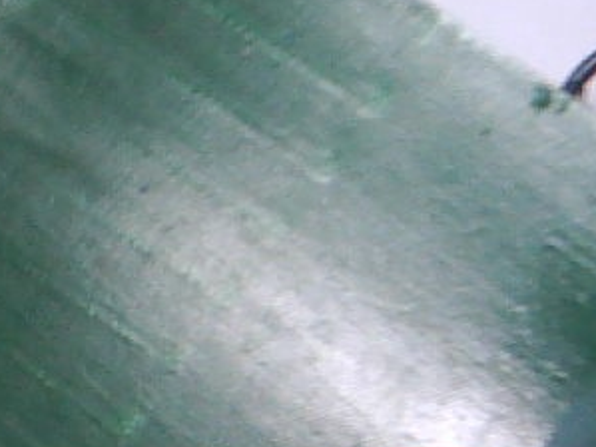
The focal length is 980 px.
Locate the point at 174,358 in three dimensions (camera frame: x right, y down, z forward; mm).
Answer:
(-22, 24, 176)

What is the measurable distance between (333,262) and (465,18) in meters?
0.115

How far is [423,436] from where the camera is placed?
0.534 feet

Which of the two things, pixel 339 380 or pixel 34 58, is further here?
pixel 34 58

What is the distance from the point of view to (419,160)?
0.176m

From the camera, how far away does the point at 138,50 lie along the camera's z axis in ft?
0.640

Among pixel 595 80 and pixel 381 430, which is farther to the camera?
pixel 595 80

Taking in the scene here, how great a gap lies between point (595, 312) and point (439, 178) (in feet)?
0.119

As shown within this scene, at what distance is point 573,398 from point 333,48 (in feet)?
0.255

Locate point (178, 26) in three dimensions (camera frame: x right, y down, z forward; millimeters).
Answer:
(-22, -37, 195)

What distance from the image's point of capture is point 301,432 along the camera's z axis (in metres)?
0.167

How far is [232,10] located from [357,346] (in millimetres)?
69

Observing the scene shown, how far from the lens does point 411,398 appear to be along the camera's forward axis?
0.165m

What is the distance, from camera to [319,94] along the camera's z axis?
0.604 feet

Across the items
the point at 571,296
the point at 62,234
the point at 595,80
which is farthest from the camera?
the point at 595,80

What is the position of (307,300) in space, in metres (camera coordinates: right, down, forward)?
(0.002, 0.014, 0.174)

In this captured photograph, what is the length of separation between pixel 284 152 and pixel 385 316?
0.036 m

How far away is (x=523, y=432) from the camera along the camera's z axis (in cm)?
15.9

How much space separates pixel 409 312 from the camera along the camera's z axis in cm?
16.9

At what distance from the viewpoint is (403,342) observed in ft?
0.550

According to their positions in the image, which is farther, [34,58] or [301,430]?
[34,58]

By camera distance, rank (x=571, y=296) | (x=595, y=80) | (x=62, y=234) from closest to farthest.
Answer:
(x=571, y=296), (x=62, y=234), (x=595, y=80)

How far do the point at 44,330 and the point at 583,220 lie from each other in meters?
0.098
